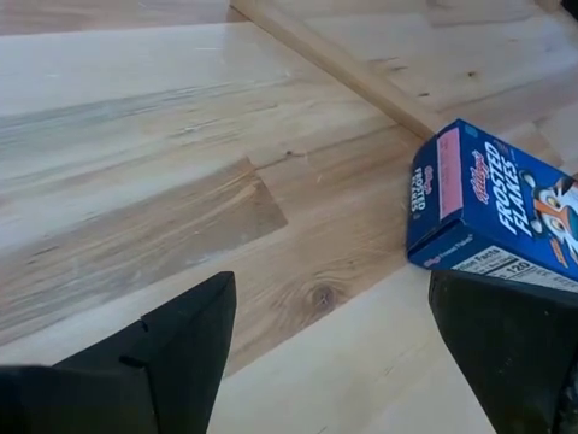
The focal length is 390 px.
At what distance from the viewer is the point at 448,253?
0.612 feet

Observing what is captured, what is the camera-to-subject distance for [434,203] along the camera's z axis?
0.629 feet

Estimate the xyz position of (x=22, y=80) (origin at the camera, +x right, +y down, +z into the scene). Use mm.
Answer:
(-115, -59, 169)

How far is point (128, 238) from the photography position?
0.15 m

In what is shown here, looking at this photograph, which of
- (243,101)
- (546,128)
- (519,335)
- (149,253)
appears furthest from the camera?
(546,128)

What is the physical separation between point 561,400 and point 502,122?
307 millimetres

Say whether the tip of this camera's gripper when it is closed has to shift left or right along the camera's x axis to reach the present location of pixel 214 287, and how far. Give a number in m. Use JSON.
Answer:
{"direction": "left", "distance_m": 0.030}

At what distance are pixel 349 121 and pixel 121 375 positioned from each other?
0.21 metres

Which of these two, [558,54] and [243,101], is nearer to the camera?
[243,101]

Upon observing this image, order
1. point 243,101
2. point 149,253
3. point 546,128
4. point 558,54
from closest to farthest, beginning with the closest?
1. point 149,253
2. point 243,101
3. point 546,128
4. point 558,54

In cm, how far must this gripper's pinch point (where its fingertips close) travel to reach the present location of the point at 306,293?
6.3

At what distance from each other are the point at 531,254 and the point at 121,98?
0.665 ft

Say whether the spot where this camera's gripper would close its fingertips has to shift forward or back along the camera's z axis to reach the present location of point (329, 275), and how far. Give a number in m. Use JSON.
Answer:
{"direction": "forward", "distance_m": 0.070}

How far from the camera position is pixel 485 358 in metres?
0.08

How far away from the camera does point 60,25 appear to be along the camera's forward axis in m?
0.19

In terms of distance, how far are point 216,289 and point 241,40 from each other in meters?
0.20

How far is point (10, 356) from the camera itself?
0.12m

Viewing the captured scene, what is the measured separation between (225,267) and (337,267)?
0.05 metres

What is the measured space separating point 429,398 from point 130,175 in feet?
0.53

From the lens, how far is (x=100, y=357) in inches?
2.46

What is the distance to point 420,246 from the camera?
0.630 ft

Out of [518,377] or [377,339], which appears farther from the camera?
[377,339]

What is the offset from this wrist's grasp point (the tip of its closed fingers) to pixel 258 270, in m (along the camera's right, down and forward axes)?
(-0.025, 0.003, 0.058)

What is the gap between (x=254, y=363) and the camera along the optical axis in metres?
0.15

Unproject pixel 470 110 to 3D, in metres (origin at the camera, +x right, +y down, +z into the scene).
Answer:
(0.143, -0.084, 0.305)

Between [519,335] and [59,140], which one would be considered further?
[59,140]

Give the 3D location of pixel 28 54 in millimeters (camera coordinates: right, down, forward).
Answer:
(-117, -73, 177)
